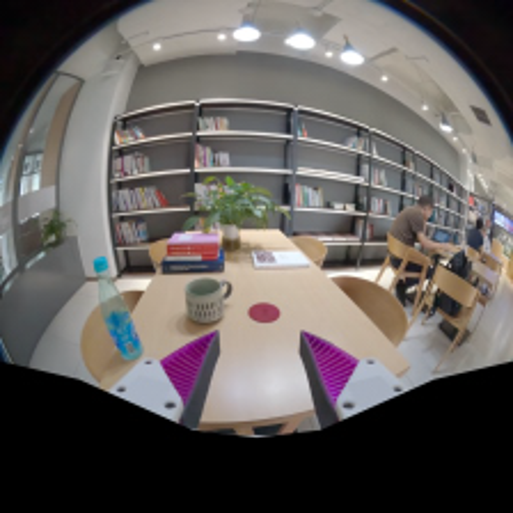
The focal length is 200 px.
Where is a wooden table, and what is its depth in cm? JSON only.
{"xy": [264, 367], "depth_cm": 36.2}
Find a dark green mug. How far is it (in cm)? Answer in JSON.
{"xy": [207, 298], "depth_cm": 45.3}
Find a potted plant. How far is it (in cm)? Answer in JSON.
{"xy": [230, 207], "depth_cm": 86.3}
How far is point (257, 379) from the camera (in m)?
0.333
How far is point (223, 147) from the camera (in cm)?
208.6
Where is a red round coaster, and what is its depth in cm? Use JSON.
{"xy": [264, 314], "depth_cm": 53.2}
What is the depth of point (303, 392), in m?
0.298
